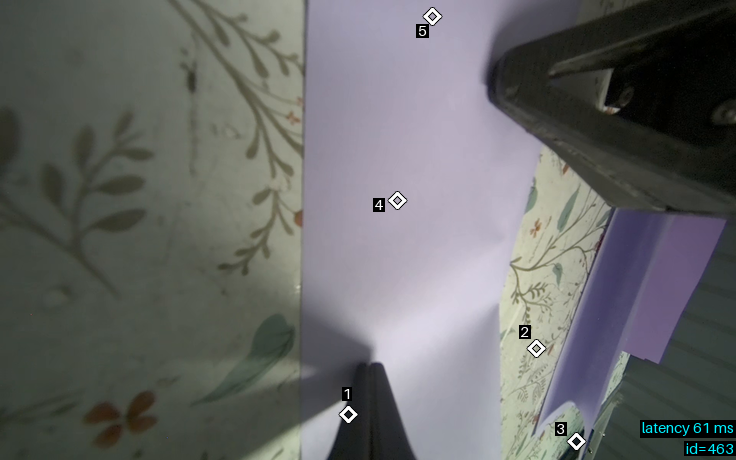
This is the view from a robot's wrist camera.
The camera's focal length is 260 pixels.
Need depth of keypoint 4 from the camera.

The depth at keypoint 4 is 8.2cm.

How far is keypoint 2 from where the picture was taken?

Keypoint 2 lies at roughly 19.9cm from the camera.

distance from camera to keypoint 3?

The distance between the lens and keypoint 3 is 41.6cm.

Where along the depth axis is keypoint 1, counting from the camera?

In this image, the depth of keypoint 1 is roughly 7.0cm.

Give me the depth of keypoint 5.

As far as I can tell, keypoint 5 is 7.1cm from the camera.

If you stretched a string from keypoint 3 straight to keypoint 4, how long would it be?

distance from keypoint 3 to keypoint 4 is roughly 57.6cm

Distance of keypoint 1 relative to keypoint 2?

A straight line from keypoint 2 to keypoint 1 would be 19.2cm long.

